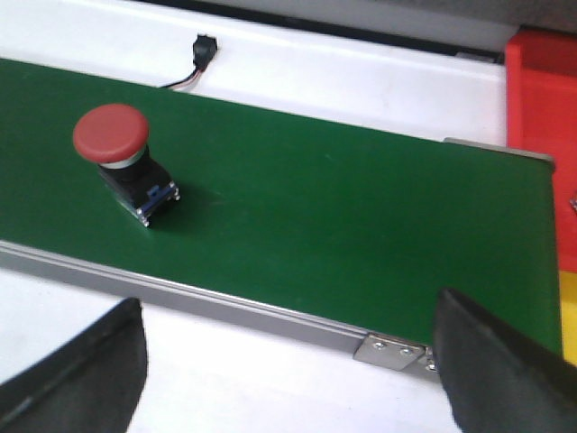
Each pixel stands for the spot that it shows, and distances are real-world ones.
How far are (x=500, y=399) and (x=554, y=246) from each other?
0.787 ft

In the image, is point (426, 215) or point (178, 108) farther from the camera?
point (178, 108)

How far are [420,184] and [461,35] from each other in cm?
23.3

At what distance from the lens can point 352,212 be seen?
0.295 metres

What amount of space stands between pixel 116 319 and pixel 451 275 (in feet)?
0.737

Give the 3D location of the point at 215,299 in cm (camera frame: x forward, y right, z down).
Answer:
(27.3, -4.3, 5.8)

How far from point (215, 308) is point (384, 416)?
0.133 metres

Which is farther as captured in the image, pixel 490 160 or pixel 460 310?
pixel 490 160

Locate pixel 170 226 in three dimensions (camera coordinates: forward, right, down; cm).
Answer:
(28.7, -7.4, 1.3)

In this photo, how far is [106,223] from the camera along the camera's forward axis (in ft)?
0.945

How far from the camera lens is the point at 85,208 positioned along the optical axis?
29.3 cm

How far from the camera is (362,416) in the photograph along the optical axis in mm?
297

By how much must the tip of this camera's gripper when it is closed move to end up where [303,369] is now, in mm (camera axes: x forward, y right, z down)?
(195, 9, 82)

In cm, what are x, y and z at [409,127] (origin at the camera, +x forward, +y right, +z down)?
(41.7, 11.6, -7.3)

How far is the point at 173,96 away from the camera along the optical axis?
1.114 feet

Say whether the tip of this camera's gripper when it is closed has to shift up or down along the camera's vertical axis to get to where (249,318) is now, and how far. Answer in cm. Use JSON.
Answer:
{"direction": "down", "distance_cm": 4.3}

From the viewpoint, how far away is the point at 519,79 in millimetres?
410

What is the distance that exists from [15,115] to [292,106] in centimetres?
23.0

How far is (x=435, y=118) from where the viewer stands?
0.423 m

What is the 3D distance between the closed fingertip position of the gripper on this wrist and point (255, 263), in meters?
0.161

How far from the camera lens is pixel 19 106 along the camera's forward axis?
1.096 ft

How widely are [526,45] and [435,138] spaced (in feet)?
0.441

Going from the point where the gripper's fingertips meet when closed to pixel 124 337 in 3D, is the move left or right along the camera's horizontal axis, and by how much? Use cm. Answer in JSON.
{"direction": "left", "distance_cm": 3.9}

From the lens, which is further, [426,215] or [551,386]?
[426,215]

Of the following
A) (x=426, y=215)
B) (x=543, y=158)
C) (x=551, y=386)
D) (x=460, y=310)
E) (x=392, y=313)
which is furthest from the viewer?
(x=543, y=158)

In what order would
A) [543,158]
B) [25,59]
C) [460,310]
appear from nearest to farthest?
1. [460,310]
2. [543,158]
3. [25,59]

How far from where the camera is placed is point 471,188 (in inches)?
11.99
